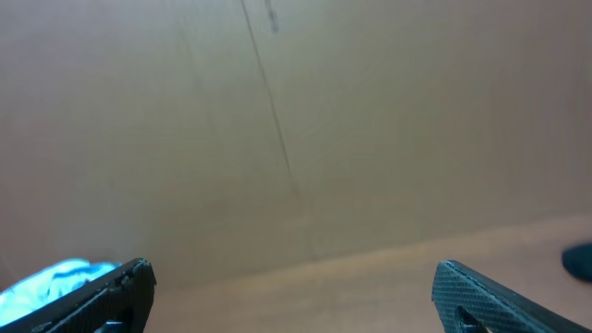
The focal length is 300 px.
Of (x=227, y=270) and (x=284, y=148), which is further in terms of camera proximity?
(x=227, y=270)

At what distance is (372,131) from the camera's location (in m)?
0.611

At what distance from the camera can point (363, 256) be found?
0.660 meters

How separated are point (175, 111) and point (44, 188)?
1.316 ft

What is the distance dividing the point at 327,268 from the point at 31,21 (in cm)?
81.4

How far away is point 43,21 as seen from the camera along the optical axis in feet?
2.028

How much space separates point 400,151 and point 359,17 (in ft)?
0.890

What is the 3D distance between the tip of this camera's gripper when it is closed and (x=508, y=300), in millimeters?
56

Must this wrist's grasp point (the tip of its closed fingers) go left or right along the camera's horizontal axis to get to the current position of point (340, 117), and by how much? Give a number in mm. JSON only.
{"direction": "right", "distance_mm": 97}

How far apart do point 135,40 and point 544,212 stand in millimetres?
902

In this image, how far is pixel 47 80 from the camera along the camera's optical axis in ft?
2.125

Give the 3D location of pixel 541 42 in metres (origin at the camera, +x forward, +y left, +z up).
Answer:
(0.533, -0.445, 0.221)

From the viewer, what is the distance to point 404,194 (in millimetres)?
634

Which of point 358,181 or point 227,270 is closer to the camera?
point 358,181

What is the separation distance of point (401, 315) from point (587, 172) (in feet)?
1.551

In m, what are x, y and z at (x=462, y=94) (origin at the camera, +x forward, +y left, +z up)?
(0.572, -0.324, 0.135)

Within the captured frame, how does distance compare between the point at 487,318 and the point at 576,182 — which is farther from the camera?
the point at 576,182

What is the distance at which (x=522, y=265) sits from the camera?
1.639 feet

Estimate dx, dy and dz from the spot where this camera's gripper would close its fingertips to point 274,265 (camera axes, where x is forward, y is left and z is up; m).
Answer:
(0.614, 0.045, -0.203)

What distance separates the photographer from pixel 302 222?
0.677 m

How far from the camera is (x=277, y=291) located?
625 millimetres

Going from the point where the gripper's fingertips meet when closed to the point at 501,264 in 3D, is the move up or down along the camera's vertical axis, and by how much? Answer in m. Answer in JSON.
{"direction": "down", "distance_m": 0.136}

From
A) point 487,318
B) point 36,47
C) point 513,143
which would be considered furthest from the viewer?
point 36,47

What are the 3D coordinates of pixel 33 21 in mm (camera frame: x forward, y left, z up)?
(620, 541, 299)

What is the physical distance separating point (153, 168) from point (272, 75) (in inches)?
13.58

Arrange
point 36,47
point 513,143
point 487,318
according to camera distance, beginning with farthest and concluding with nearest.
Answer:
point 36,47 → point 513,143 → point 487,318

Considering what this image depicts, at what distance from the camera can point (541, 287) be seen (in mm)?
445
